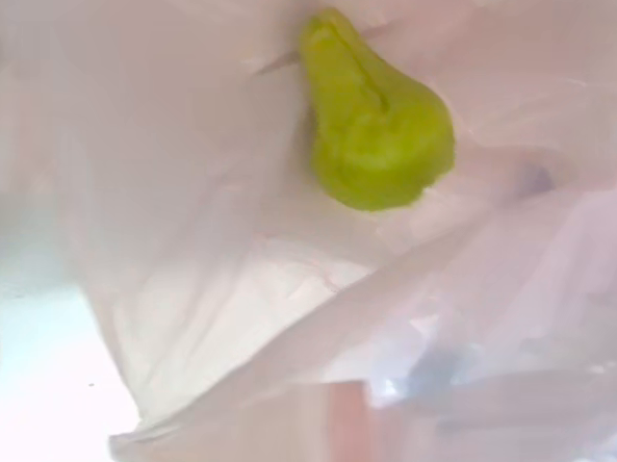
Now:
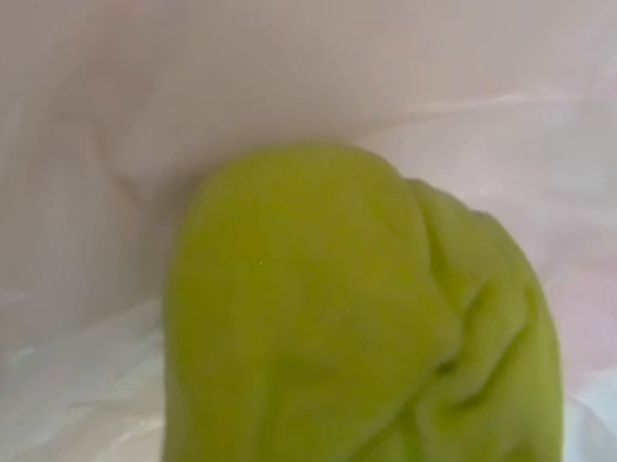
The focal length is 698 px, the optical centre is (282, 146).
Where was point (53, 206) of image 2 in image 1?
[404, 59]
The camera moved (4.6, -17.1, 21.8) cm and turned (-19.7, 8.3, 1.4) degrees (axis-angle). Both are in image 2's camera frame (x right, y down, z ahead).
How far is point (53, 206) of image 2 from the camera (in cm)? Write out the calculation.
Same point in image 1: (404, 59)
Lens distortion: small
With the camera's turn undone = (404, 59) rotated by (19.7, -8.3, -1.4) degrees = (303, -206)
Disparity in y = -206 - 206 = -412 px
Pixels from centre = -206 - 146 = -352 px
Depth = (focal length * move down - pixels from centre * move ahead) / disparity = (698 * (-17.1) - (-352) * 21.8) / (-412) = (-11935.8 - (-7673.6)) / (-412) = -4262.2 / (-412) = 10.3 cm
